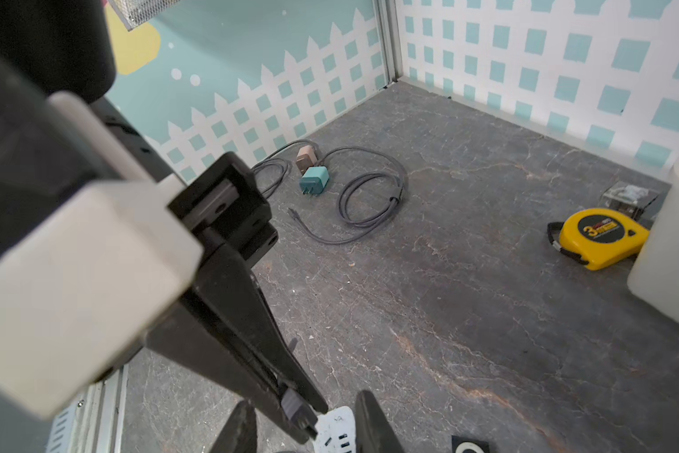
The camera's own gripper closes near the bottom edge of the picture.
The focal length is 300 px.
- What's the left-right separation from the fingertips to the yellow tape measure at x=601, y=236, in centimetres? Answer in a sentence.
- Compared with the fingertips, the yellow tape measure at x=601, y=236 sits off to the side by 29.6 centimetres to the right.
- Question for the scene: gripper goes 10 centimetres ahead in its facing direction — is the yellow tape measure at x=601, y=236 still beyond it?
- Yes
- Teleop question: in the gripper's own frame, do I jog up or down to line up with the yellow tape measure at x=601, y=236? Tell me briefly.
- The gripper should go down.
